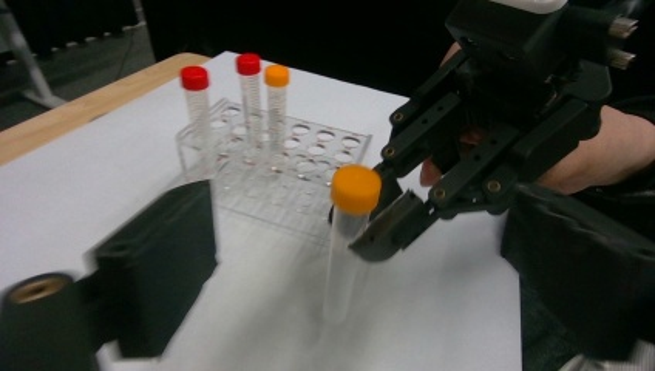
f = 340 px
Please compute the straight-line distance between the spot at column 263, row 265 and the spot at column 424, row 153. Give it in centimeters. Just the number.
16.3

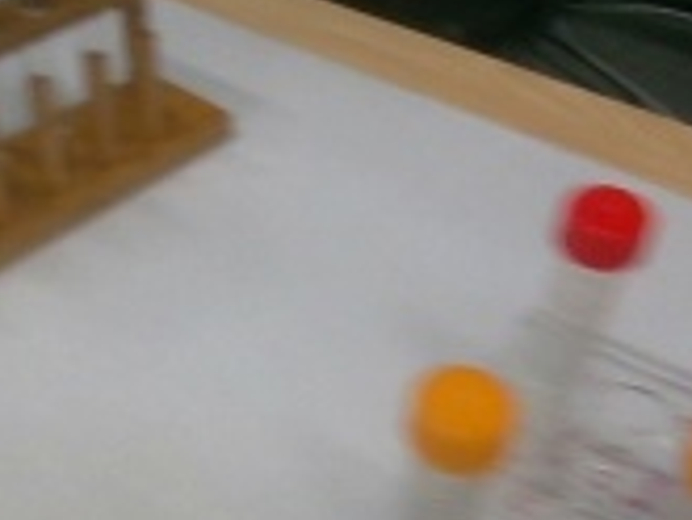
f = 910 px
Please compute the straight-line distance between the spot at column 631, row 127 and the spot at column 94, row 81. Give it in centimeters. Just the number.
30.3

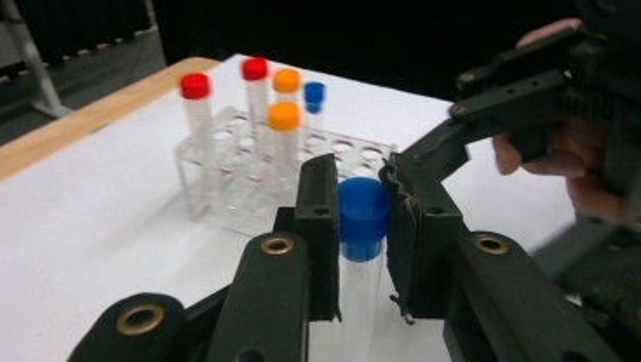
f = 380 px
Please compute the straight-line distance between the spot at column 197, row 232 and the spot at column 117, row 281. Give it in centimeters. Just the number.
6.8

